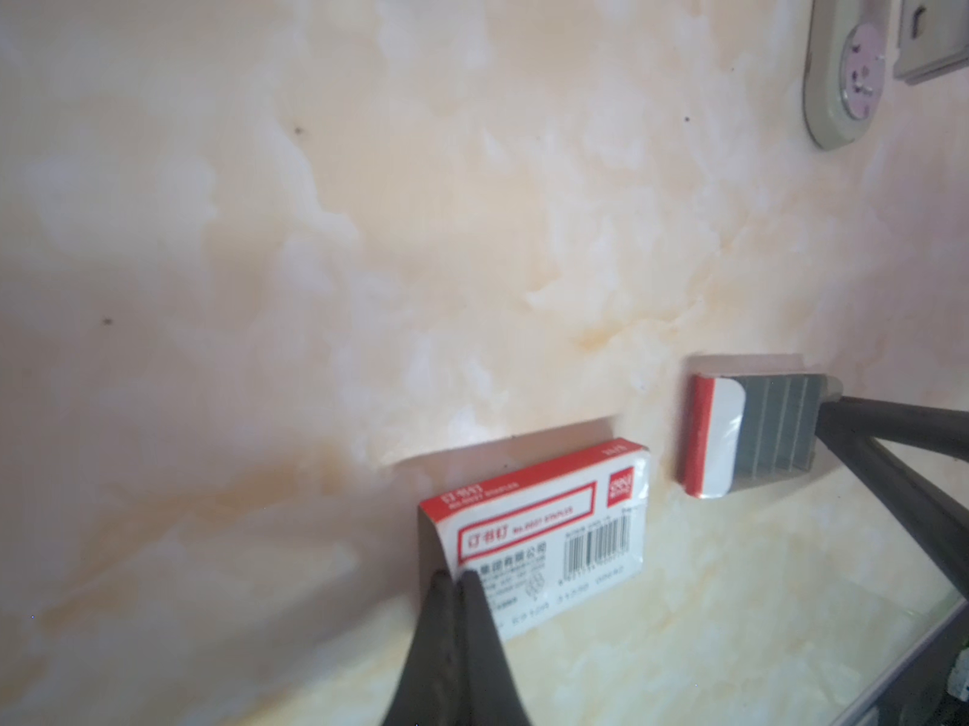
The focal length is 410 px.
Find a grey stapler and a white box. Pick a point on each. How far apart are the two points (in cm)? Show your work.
Grey stapler: at (819, 106), depth ≈ 14.4 cm
White box: at (546, 529), depth ≈ 10.4 cm
Gap across the image ≈ 16.4 cm
Depth gap = 14.4 - 10.4 = 4.0 cm
Straight-line distance = √(gap across the image² + depth gap²) = √(16.4² + 4.0²) = 16.9 cm
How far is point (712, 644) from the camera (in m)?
0.17
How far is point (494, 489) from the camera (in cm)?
10.1
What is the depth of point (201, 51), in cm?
7.1
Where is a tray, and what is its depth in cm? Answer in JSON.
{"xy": [711, 434], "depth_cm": 13.7}
